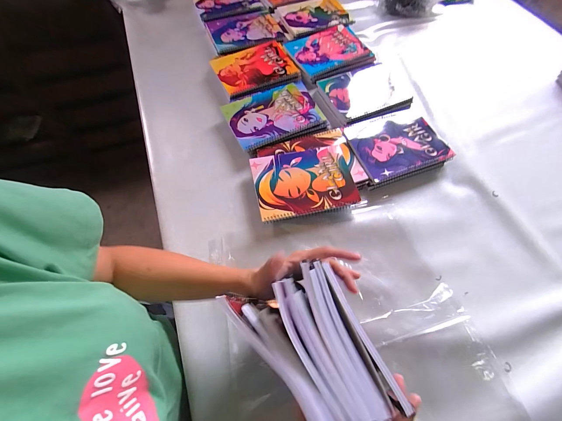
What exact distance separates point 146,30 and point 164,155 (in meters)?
0.50

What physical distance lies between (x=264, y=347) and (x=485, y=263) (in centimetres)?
45.3

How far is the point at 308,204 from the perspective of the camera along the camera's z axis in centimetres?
50.2

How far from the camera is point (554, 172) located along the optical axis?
567 millimetres

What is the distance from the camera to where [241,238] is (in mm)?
499

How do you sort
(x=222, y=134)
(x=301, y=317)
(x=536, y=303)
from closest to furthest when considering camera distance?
(x=301, y=317) → (x=536, y=303) → (x=222, y=134)

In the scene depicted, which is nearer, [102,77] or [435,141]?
[435,141]

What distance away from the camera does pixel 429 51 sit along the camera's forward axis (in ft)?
2.73

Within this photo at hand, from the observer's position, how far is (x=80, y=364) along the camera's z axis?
0.18 metres

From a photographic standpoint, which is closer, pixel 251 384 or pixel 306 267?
pixel 306 267

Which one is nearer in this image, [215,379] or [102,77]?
[215,379]

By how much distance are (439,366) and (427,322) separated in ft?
0.20

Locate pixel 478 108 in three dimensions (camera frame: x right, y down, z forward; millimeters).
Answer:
(653, -336, 860)

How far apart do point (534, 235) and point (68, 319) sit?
0.71m

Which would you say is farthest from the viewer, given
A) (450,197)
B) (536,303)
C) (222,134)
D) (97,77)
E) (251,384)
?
(97,77)

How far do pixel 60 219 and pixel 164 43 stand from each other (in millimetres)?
751

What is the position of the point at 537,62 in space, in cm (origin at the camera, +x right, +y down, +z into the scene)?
(82.4, -47.6, 83.5)

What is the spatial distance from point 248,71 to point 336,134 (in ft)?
0.95

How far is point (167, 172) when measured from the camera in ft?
1.86

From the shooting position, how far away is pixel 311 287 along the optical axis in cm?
27.4

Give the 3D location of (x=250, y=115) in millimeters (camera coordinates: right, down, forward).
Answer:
(-71, -218, 600)

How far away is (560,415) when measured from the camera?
37.3 cm

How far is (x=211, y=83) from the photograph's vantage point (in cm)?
67.4
